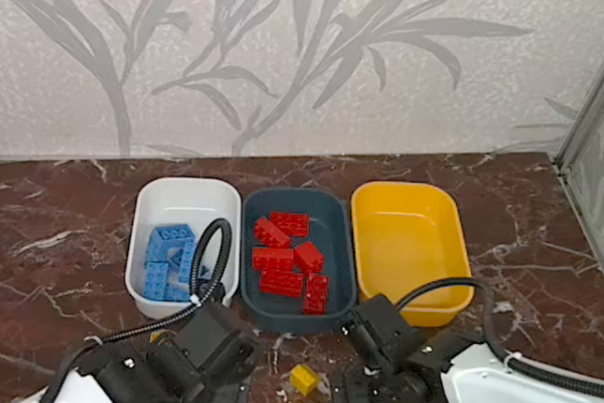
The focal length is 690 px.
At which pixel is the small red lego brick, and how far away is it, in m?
(308, 257), 1.061 m
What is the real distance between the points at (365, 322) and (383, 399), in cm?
9.9
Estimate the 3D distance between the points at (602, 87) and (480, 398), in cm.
75.9
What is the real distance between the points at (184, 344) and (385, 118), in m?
0.743
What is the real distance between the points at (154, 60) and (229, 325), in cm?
63.1
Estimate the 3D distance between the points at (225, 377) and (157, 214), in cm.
52.5
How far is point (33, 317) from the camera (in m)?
1.035
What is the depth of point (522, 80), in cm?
115.6
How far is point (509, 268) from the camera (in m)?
1.090
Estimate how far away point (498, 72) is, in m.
1.147
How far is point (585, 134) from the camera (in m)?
1.194
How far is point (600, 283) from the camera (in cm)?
107.3
